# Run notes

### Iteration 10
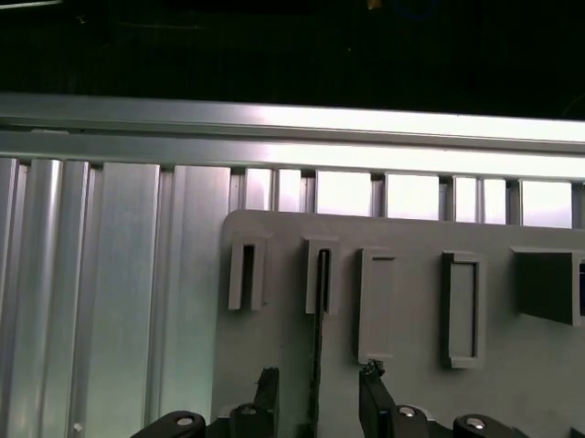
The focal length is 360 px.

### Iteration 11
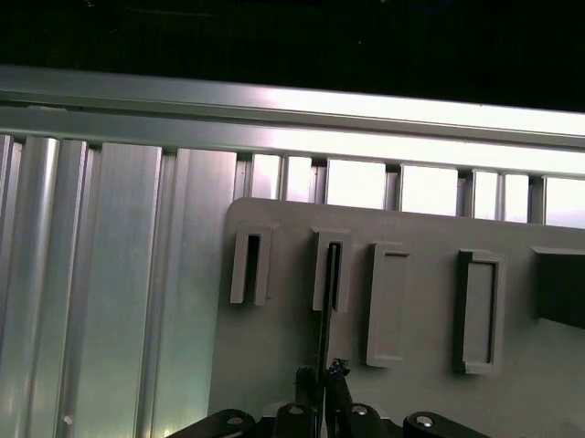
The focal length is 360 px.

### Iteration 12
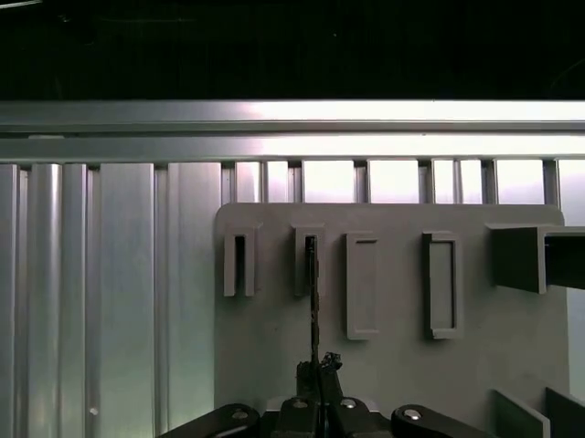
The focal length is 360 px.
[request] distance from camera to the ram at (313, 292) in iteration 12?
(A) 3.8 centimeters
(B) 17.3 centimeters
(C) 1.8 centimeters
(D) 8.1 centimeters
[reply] B
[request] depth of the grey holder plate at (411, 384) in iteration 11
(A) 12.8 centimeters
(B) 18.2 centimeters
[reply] B
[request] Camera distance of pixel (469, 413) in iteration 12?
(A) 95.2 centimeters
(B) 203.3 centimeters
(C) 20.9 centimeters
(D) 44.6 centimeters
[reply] C
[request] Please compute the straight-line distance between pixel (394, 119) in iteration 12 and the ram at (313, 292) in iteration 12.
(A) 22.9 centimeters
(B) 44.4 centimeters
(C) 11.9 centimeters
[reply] C
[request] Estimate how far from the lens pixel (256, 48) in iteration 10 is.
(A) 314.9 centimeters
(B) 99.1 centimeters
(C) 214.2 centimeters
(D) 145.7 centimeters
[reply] B
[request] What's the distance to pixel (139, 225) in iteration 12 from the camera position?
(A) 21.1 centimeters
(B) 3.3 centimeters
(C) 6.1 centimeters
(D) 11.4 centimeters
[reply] A
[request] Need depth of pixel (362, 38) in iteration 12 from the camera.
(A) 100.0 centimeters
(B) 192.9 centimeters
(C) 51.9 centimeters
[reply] A
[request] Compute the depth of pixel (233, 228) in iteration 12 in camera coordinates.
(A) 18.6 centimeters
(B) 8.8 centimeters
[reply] A
